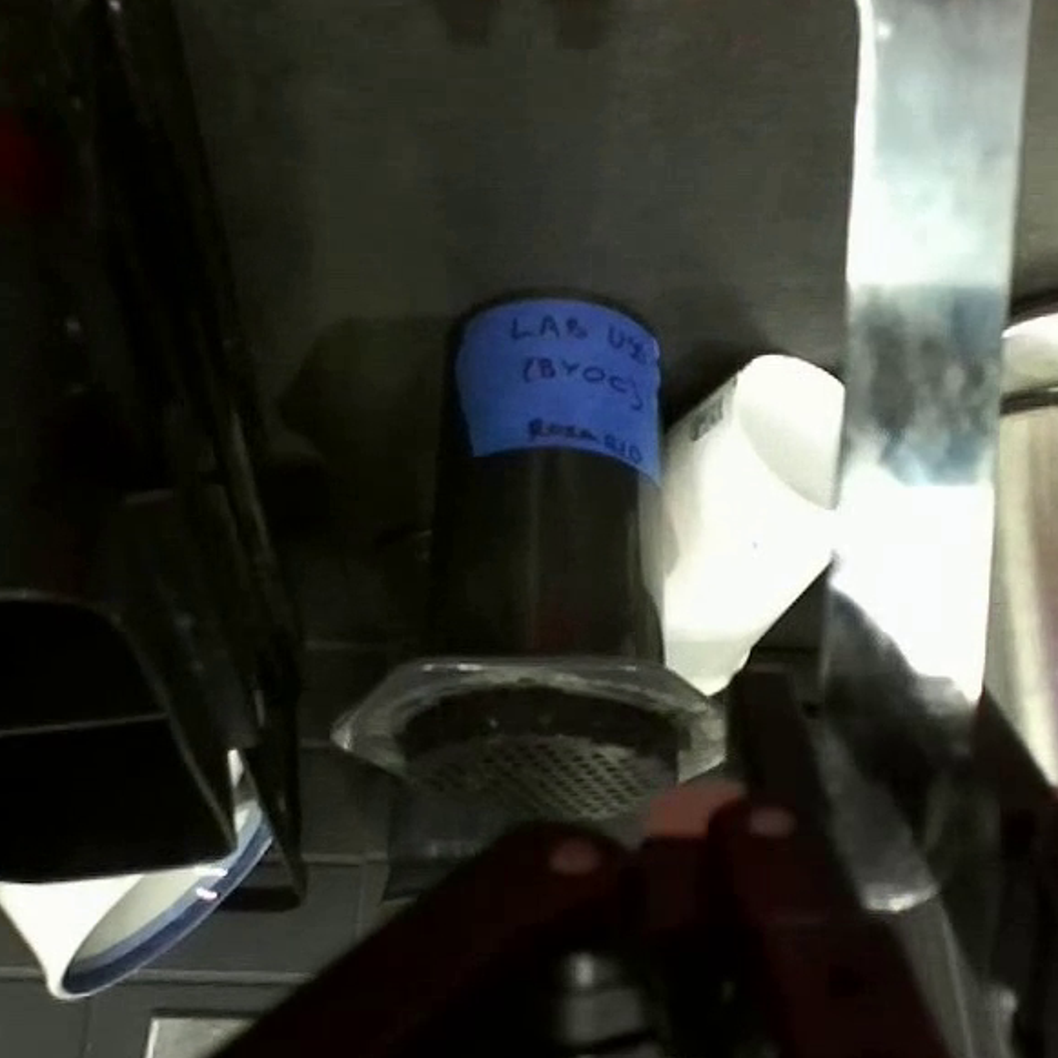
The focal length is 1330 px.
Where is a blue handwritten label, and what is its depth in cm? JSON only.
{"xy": [559, 365], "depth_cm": 35.2}
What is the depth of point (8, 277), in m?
0.21
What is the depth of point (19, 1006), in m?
0.51
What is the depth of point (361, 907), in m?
0.53
